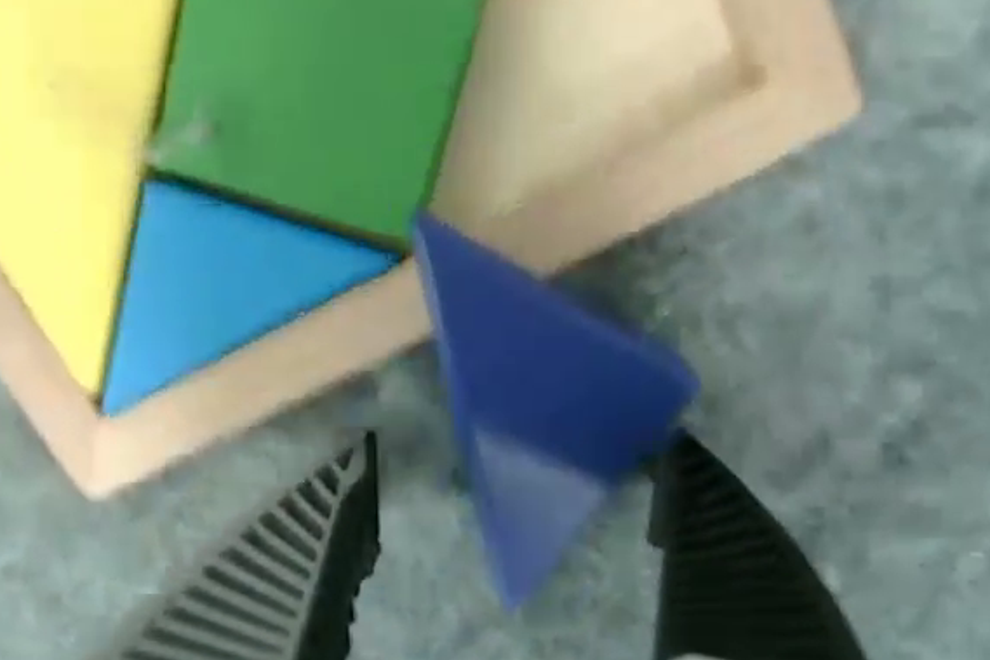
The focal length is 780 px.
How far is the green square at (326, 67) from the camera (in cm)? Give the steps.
Physical span ≈ 3.5 cm
Edges: (178, 25), (454, 104)
Span in the image = √((454 − 178)² + (104 − 25)²) = 287 px
Distance = focal length × physical span ÷ span in the image = 780 × 3.5 ÷ 287 = 9.5 cm
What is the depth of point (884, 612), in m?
0.13
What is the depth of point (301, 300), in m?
0.11
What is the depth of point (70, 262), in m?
0.11
